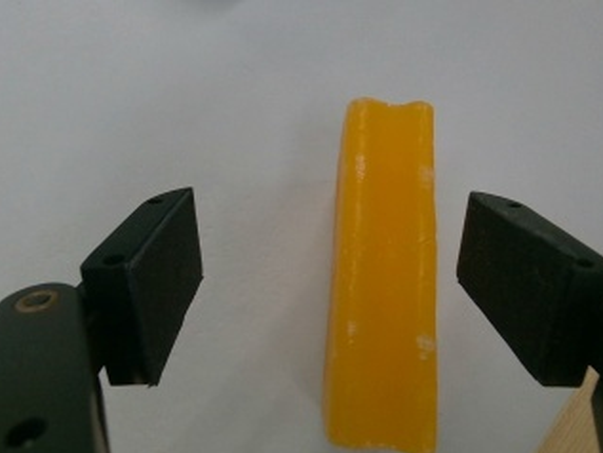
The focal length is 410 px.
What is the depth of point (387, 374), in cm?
11.8
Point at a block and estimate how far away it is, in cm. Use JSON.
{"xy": [383, 276], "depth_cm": 12.5}
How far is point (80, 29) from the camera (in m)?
0.23
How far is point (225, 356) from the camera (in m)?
0.18
